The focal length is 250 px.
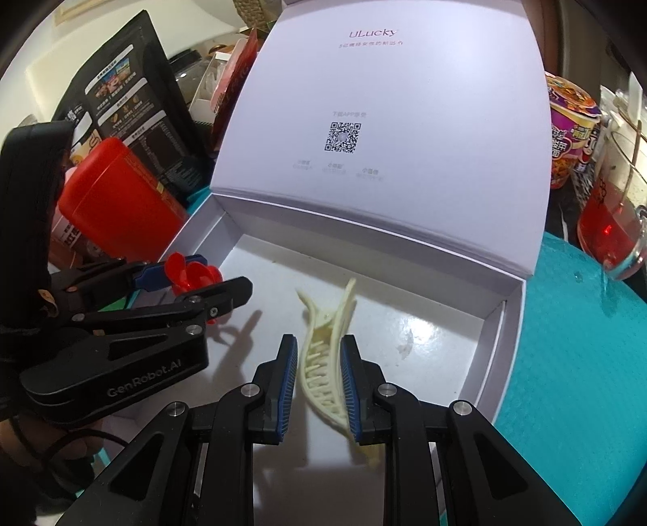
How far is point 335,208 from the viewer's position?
0.419ft

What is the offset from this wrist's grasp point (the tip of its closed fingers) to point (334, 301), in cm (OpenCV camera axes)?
(1.0, -2.0, 3.8)

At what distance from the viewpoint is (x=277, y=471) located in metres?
0.121

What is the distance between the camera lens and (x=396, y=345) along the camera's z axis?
0.142 metres

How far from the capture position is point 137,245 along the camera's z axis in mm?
206

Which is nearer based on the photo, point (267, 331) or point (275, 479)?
point (275, 479)

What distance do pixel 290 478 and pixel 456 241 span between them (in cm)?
16.2

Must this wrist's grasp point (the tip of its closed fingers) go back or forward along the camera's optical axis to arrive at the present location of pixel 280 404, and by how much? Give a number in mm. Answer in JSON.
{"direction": "back", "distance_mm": 59}

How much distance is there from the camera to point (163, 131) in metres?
0.202

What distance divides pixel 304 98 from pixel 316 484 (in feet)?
0.790

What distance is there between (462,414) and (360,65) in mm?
179

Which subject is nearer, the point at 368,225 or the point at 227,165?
the point at 368,225

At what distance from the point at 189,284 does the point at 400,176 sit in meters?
0.139

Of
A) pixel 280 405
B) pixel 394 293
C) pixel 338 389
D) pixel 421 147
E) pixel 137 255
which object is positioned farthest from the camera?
pixel 137 255

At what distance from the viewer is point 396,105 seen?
0.343 feet

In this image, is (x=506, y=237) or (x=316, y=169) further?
(x=316, y=169)

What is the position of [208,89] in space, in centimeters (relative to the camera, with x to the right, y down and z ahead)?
(-12.3, -21.1, 20.2)

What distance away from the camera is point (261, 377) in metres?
0.084

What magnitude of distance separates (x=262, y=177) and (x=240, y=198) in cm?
2.5

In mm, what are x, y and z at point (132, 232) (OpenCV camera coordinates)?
(-185, -44, 196)

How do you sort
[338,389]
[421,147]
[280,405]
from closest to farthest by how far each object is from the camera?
[280,405]
[421,147]
[338,389]

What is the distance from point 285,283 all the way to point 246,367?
0.068m

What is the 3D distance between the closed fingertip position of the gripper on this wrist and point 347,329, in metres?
0.032

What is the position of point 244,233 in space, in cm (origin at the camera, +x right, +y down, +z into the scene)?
(-6.8, -3.9, 21.9)

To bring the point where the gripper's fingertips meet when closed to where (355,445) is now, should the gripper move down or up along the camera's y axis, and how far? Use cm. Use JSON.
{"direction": "down", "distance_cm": 6.1}

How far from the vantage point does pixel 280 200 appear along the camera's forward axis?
0.147 m

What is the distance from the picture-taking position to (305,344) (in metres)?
0.143
